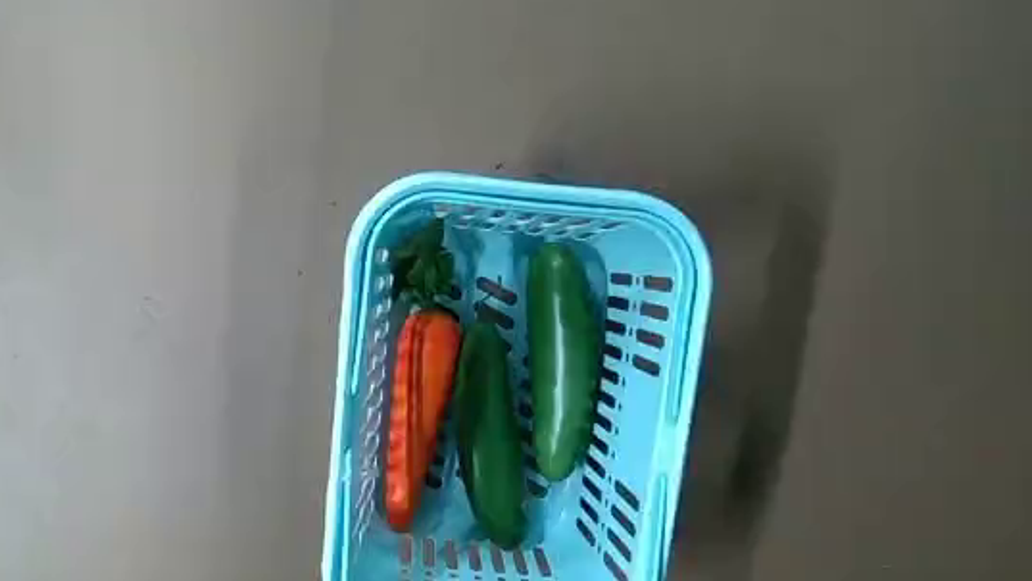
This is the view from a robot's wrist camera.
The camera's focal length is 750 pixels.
(1) How long is the carrot located at (427, 351), as best you can tell? (in m) Use a full sentence.
Solution: End to end, the carrot located at (427, 351) spans about 0.164 m.
(2) Estimate the slender green vegetable located at (564, 326)'s real width, not how big it looks in the image. (in m) Use a full sentence.
Solution: Width-wise, the slender green vegetable located at (564, 326) comes in at 0.048 m.
(3) Hey, how wide's the carrot located at (427, 351)? (in m) Use a full sentence.
Solution: The physical width of the carrot located at (427, 351) comes out to 0.036 m.
(4) How far are the slender green vegetable located at (564, 326) and the carrot located at (427, 351) from each other? (in m) Use a full sentence.
Solution: Measured in 3D, the distance from the slender green vegetable located at (564, 326) to the carrot located at (427, 351) is 0.097 m.
(5) How long do you think the slender green vegetable located at (564, 326) is? (in m) Use a full sentence.
Solution: The real-world length of the slender green vegetable located at (564, 326) comes to approximately 0.160 m.
